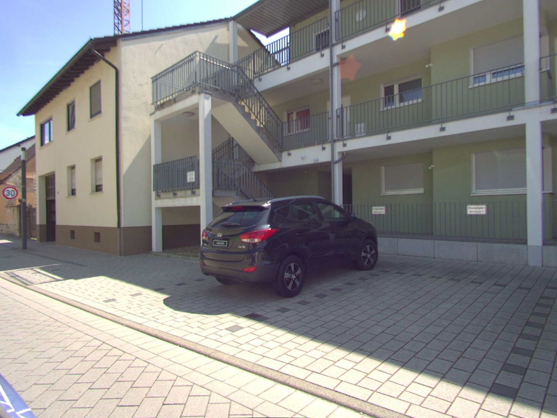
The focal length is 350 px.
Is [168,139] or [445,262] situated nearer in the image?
[445,262]

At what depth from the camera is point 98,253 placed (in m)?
12.1

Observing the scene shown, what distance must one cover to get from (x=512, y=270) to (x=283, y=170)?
1032 centimetres

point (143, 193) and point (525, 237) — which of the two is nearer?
point (525, 237)

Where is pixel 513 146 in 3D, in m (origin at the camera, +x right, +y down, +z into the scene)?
(6.28, -1.64, 9.44)

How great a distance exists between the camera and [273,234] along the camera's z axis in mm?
5467

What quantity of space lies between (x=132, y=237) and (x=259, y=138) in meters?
5.53

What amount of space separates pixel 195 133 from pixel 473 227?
1021 centimetres

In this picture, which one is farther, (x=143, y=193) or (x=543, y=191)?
(x=143, y=193)

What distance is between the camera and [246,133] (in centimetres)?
1227

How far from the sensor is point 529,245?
7798mm

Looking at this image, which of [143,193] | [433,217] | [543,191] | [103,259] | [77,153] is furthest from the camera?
[77,153]

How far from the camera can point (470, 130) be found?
893 centimetres

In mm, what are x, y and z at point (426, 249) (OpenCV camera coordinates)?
(3889, 1042, 9257)

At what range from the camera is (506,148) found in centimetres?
955

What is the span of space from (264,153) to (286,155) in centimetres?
88

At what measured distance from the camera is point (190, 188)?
13096mm

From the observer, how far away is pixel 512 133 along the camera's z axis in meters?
9.32

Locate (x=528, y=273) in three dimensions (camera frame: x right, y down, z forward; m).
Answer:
(4.72, 1.18, 6.69)

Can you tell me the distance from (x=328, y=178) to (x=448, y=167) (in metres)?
5.48

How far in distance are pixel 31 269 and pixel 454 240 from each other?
1120cm

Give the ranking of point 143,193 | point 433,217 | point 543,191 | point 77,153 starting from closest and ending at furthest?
point 543,191
point 433,217
point 143,193
point 77,153

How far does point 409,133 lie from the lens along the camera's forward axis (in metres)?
9.57
